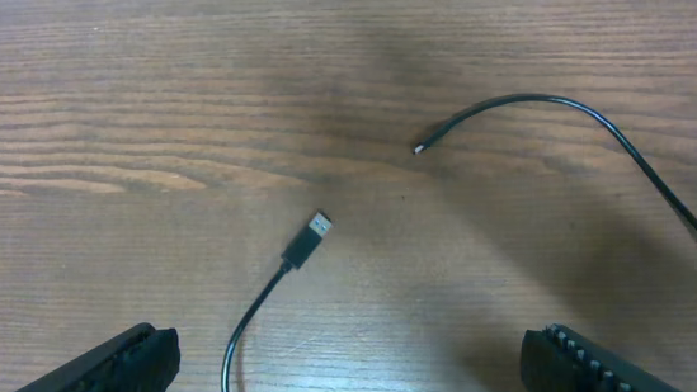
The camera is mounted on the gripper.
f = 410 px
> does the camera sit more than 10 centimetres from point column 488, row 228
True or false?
True
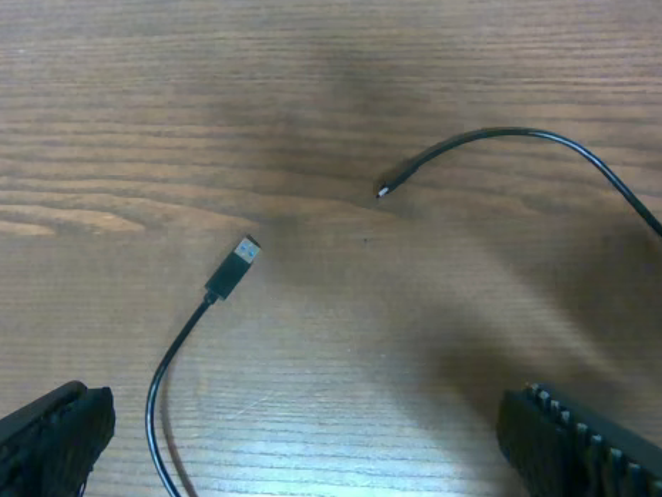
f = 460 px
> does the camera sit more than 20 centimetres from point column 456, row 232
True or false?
True
